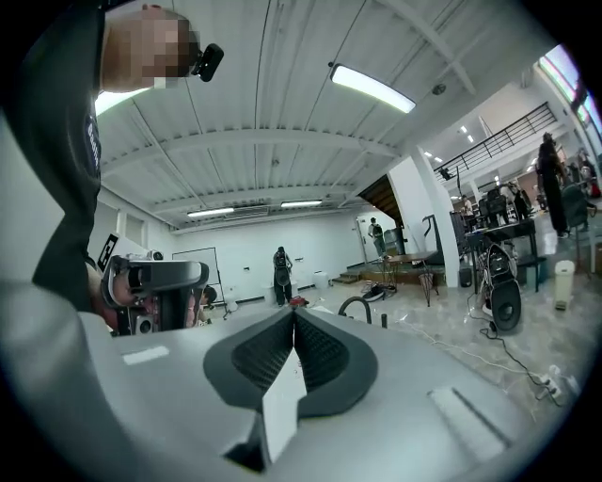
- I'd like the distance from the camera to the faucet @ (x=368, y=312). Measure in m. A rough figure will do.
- 0.7 meters
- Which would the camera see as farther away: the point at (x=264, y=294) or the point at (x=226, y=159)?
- the point at (x=264, y=294)
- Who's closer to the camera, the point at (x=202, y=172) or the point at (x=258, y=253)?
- the point at (x=202, y=172)
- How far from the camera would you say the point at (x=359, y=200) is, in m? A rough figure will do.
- 5.3 meters
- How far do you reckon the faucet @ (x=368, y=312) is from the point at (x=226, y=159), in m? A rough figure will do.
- 2.8 meters
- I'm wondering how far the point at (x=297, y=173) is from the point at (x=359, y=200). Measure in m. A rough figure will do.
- 3.2 meters
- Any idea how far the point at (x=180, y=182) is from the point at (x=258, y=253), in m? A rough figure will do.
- 3.1 meters
